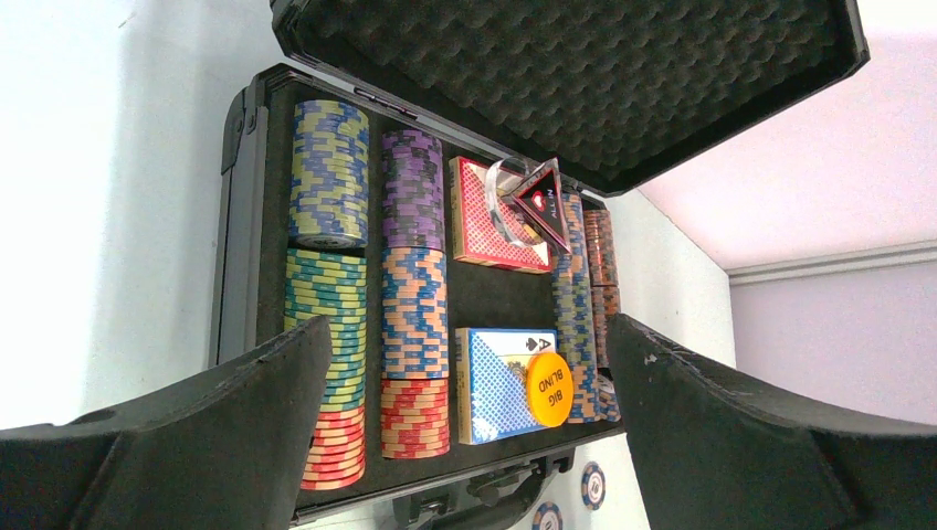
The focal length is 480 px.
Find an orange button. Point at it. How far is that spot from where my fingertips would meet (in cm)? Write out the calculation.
Where the fingertips would meet: pixel (466, 326), depth ≈ 14.9 cm
Orange button: pixel (548, 369), depth ≈ 31.7 cm
Forward = object depth − fingertip depth = 31.7 − 14.9 = 16.8 cm
Right of the fingertips ≈ 5.3 cm
Down from the fingertips ≈ 5.0 cm
Distance = √(forward² + right² + down²) = √(16.8² + 5.3² + 5.0²) = 18.3 cm
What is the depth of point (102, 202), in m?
0.21
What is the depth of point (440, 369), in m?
0.24
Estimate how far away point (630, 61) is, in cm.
30.9
